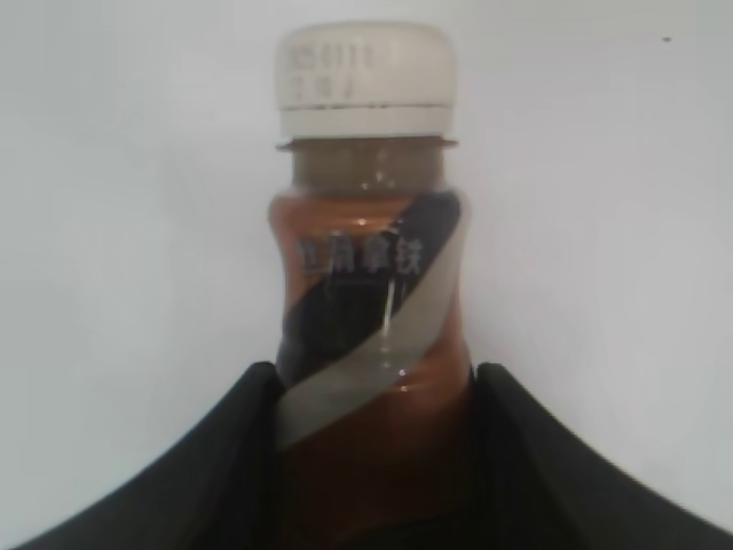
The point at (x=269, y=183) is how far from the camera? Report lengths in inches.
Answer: Relative to the camera, the point at (x=269, y=183) sits at a depth of 6.8 in.
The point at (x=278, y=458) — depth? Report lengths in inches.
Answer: The depth of the point at (x=278, y=458) is 4.0 in.
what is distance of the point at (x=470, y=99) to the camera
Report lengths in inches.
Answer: The point at (x=470, y=99) sits 6.8 in from the camera.
